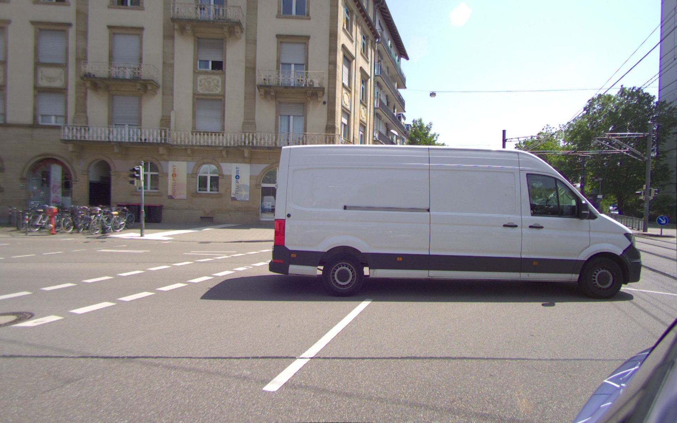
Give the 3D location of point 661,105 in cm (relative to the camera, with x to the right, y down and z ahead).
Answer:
(4921, -1475, 5255)

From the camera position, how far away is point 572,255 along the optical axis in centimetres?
595

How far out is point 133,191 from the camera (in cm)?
2123

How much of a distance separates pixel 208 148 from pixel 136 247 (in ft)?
32.0

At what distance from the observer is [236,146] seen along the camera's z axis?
21026mm

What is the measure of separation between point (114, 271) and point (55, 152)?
18301 millimetres

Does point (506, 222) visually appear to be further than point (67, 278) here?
No

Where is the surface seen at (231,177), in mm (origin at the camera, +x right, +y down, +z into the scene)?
(-6328, -1772, 21556)

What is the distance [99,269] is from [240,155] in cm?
1432

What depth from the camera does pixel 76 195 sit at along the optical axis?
69.1 ft

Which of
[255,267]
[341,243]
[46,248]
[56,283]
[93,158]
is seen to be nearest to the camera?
[341,243]

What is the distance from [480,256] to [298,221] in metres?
3.11

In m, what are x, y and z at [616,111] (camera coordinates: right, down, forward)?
(45.67, -14.89, 56.54)

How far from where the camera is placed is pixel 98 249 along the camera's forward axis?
11748 mm

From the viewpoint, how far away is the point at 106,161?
21.1 metres

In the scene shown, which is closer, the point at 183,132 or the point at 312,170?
the point at 312,170

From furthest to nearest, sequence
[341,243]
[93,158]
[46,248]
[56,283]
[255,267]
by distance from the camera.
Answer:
[93,158] > [46,248] > [255,267] > [56,283] > [341,243]

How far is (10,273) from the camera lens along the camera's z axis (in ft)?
24.8

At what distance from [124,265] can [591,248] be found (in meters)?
9.81

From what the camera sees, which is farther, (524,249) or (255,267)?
(255,267)

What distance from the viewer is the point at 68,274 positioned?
7.36 meters

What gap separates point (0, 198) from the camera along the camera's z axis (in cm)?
2089

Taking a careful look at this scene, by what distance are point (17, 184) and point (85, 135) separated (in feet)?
17.4
